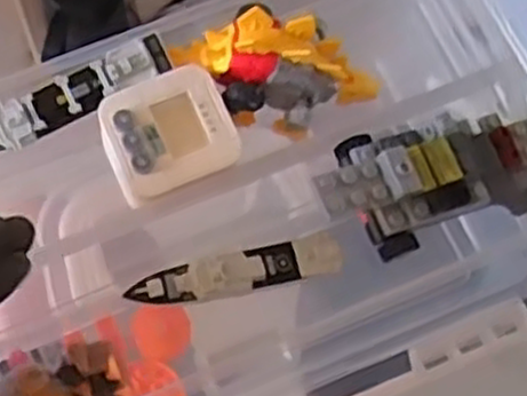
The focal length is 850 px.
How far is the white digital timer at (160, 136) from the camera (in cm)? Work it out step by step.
Edge pixels: (107, 159), (225, 105)
True span ≈ 4.4 cm
Apparent span = √((225 - 107)² + (159 - 105)²) = 130 px
Depth = focal length · true span / apparent span = 850 · 4.4 / 130 = 28.8 cm
